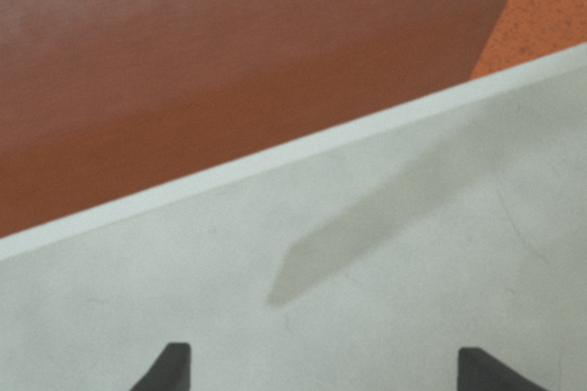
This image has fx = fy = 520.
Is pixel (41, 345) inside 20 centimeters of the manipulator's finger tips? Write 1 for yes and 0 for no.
1
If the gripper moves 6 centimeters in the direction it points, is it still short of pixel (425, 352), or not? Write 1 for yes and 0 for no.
0
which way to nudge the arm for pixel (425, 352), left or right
right
